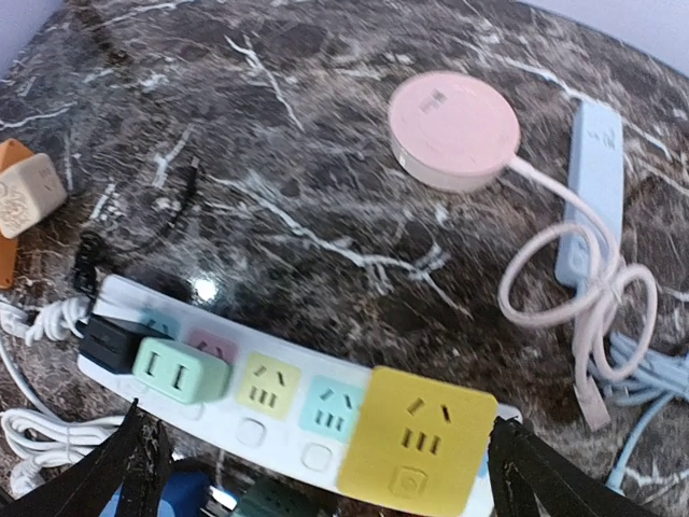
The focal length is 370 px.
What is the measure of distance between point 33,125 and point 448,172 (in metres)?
0.485

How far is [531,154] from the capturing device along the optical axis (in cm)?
27.3

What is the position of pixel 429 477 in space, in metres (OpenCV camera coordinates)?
(0.040, 0.091, 0.133)

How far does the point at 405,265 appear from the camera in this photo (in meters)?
0.254

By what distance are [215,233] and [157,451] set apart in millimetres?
208

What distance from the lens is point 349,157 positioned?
28.2 centimetres

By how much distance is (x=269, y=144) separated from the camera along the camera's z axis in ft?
0.957

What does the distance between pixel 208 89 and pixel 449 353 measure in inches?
12.34

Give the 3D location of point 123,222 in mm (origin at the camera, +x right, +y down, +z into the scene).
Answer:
(-182, -32, 283)

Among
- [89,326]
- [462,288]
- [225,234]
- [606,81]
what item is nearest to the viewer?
[89,326]

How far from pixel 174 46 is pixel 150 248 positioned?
0.246 m

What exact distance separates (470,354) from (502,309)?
0.124 ft

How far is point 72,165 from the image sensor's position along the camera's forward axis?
12.22 inches

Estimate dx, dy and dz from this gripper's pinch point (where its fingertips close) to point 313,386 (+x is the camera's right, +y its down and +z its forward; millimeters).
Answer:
(-12, 22, 112)

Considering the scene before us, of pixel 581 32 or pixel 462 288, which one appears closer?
pixel 462 288

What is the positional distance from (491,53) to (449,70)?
59 mm

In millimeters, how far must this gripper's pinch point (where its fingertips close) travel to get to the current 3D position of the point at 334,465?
118

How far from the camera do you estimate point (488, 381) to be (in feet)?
0.740

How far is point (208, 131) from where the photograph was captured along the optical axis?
0.302 m

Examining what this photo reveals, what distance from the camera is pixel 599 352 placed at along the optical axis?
166mm

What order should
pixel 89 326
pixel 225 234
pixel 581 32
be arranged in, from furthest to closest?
pixel 581 32, pixel 225 234, pixel 89 326

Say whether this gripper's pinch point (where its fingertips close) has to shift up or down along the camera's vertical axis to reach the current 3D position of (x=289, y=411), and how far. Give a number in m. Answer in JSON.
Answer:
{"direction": "down", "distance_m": 0.037}

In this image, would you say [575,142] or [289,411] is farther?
[575,142]

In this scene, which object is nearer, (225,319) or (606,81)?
(225,319)

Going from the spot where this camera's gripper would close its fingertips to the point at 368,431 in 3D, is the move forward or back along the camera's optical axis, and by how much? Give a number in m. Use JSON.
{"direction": "forward", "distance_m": 0.049}

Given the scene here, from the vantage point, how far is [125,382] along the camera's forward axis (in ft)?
0.697

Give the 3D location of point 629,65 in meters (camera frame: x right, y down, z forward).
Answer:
(0.356, -0.234, 0.303)
